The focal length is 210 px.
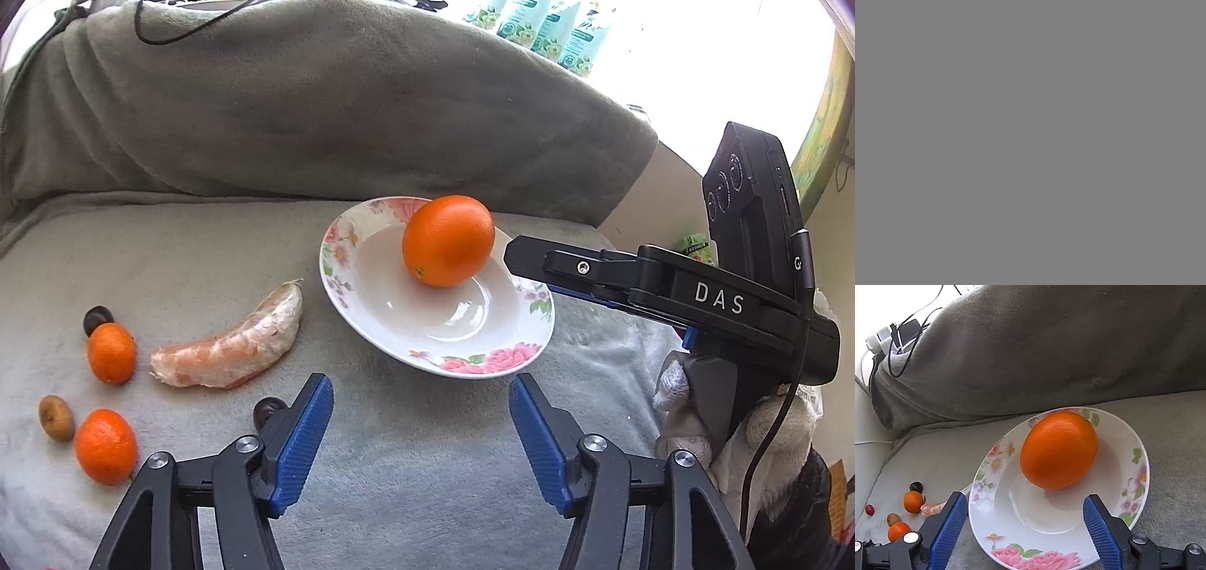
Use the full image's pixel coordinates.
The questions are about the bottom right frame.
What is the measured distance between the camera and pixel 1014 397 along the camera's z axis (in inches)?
11.82

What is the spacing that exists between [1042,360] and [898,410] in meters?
0.380

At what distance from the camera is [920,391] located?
1.114 feet

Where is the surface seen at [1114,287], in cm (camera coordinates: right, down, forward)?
(8.1, -13.5, 15.5)

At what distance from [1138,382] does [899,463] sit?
0.500 metres

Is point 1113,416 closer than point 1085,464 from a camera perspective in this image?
No

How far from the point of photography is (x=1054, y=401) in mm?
290

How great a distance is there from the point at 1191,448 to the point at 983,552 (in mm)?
240

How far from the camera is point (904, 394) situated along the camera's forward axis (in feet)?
1.178

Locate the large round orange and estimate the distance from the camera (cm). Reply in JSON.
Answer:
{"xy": [1058, 451], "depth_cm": 16.5}

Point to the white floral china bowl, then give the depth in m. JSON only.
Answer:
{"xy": [1032, 563], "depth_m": 0.137}

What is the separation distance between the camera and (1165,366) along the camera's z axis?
200 millimetres

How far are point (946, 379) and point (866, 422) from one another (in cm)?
35.8

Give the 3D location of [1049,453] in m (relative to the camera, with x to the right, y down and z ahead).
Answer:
(0.015, 0.020, 0.167)

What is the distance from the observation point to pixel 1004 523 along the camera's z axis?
18.9 cm

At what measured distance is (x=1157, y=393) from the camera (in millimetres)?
228

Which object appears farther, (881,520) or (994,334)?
(881,520)

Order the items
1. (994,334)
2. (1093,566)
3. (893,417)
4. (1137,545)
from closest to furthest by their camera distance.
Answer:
1. (1137,545)
2. (1093,566)
3. (994,334)
4. (893,417)

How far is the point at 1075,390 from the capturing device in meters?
0.269
